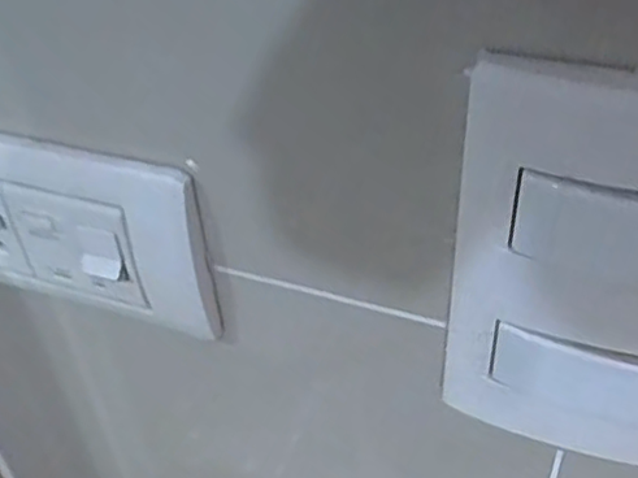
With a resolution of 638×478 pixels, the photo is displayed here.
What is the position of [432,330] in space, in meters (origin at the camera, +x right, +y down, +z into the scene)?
(0.033, 0.027, 0.227)

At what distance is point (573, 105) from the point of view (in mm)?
154

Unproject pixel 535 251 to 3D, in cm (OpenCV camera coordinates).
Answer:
(4.9, 0.3, 18.0)

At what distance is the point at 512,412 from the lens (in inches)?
8.64

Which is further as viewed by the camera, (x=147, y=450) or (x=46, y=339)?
(x=147, y=450)

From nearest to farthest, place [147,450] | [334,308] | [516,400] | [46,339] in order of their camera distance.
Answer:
[516,400], [334,308], [46,339], [147,450]

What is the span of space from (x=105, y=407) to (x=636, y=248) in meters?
0.253

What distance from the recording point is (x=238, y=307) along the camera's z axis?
0.839 feet

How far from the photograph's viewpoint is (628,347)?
18.8cm

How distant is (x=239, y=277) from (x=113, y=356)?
9.8 cm

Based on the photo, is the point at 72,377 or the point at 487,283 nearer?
the point at 487,283

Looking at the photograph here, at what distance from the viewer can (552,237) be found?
0.574ft

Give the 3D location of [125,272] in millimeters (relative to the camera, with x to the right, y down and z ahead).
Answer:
(-62, 11, 246)

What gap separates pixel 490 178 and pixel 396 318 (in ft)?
0.222

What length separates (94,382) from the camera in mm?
333

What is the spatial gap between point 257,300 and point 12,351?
15.2 cm

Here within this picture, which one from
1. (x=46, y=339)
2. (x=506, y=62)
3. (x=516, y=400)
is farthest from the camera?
(x=46, y=339)

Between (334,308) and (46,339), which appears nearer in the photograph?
(334,308)

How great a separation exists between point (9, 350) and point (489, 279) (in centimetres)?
23.6

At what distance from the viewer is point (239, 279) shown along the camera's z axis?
0.246 m

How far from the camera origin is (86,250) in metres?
0.248

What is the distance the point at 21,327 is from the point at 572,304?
0.233 m

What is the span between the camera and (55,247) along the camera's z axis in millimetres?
255
